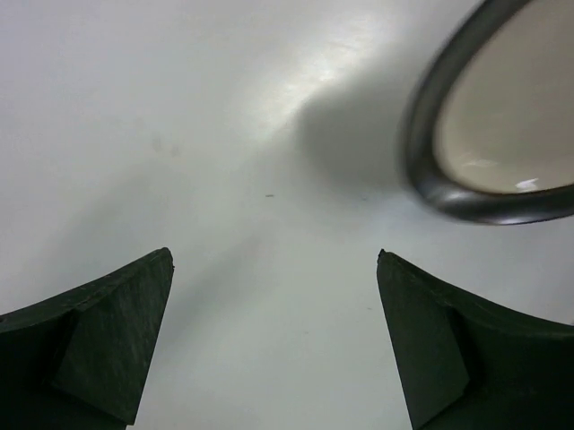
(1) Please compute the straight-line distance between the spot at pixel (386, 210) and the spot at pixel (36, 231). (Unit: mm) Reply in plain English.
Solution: The distance separating the spot at pixel (386, 210) and the spot at pixel (36, 231) is roughly 326 millimeters.
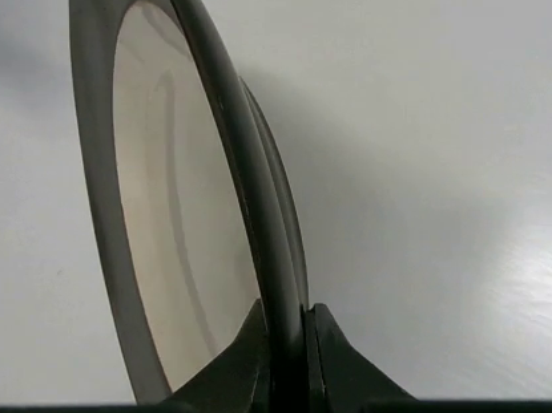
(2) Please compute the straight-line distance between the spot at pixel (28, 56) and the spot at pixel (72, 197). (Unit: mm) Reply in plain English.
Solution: The distance separating the spot at pixel (28, 56) and the spot at pixel (72, 197) is roughly 129 millimeters.
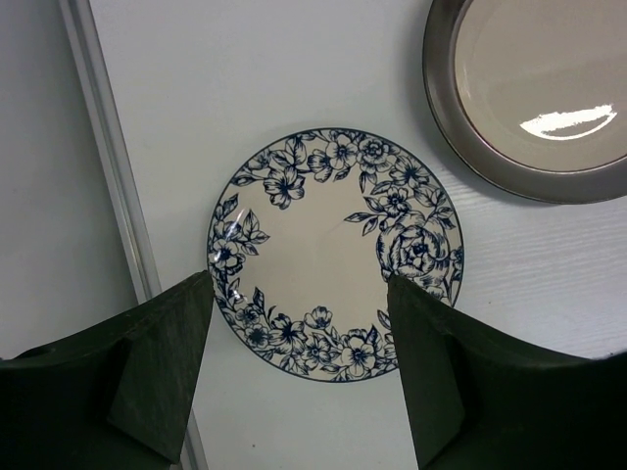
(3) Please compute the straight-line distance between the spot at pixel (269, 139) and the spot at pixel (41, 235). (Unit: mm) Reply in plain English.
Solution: The distance separating the spot at pixel (269, 139) and the spot at pixel (41, 235) is roughly 225 millimeters.
